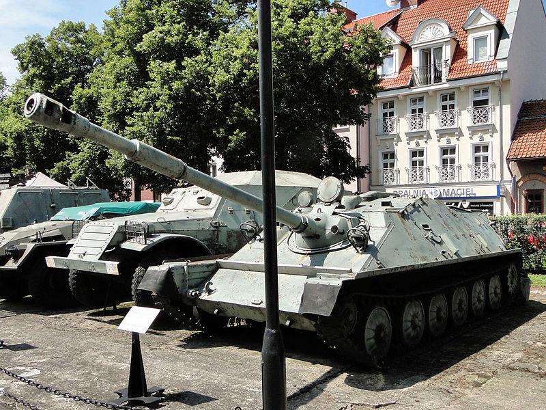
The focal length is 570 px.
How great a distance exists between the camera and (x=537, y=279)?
525 inches

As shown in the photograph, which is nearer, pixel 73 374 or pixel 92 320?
pixel 73 374

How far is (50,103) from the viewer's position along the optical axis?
4.55m

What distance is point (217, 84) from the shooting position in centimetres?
1596

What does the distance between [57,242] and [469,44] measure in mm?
19083

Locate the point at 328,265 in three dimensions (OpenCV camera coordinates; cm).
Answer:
(66, 72, 680)

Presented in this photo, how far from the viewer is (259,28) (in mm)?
4438

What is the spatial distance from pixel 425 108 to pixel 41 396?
71.5 ft

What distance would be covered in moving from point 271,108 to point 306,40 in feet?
41.3

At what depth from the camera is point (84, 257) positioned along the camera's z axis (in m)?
9.00

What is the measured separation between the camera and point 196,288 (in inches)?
299

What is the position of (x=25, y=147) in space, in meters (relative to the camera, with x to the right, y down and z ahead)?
(-10.53, -2.43, 24.45)

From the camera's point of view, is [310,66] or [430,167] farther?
[430,167]

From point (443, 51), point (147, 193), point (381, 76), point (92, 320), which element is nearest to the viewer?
point (92, 320)

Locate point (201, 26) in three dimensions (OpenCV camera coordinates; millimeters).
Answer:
(-2281, -5687, 18375)

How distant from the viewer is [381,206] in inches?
311

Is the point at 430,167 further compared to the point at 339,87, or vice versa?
the point at 430,167

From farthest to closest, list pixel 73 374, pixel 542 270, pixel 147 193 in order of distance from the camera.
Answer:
pixel 147 193
pixel 542 270
pixel 73 374

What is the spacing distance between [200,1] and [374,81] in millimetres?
6171

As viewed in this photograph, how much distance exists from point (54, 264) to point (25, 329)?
110cm

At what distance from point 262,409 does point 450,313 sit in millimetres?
4356

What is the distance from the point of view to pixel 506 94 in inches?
879

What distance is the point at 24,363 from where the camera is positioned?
6.70m
